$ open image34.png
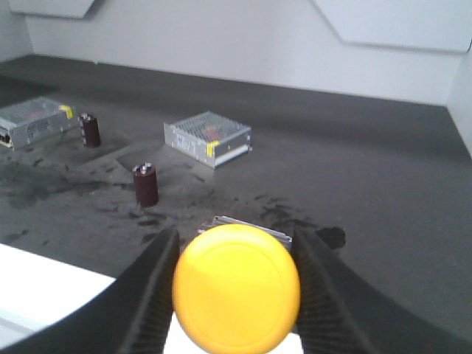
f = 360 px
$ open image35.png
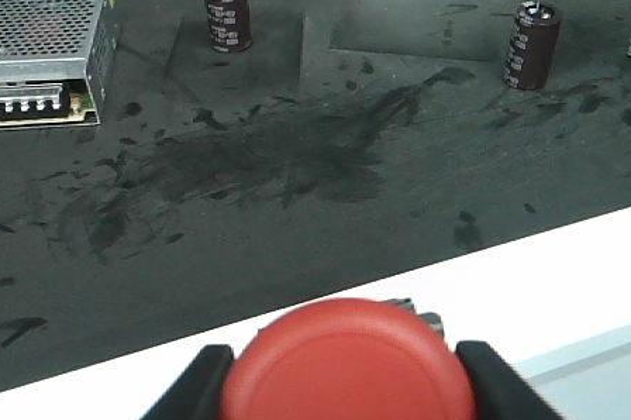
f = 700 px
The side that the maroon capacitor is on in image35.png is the right.
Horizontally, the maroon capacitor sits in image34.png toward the left.
